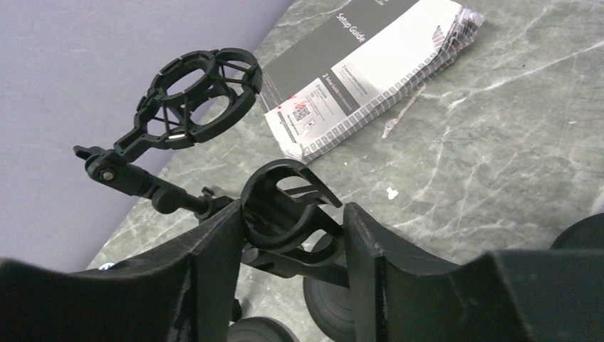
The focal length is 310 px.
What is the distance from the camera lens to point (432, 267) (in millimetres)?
68

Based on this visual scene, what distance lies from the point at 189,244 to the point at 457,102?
314 millimetres

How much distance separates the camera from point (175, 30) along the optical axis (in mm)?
427

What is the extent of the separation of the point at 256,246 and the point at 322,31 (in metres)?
0.38

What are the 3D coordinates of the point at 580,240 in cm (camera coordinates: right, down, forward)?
(20.2, 5.2, 22.6)

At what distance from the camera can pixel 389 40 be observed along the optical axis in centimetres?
37.3

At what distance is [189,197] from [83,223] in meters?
0.31

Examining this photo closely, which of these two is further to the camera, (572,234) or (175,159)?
(175,159)

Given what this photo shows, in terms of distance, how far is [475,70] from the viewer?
0.33 meters

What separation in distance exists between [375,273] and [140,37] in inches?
17.49

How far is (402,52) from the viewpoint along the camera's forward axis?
0.35 metres

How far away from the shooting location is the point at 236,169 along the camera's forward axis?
0.42m

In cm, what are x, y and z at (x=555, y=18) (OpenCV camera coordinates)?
(25.2, -15.4, 31.1)

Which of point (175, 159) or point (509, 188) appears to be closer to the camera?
point (509, 188)

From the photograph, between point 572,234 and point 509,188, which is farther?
point 509,188

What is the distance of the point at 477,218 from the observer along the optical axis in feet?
0.90

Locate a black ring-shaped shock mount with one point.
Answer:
(196, 96)

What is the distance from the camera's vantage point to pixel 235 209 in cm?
13.5
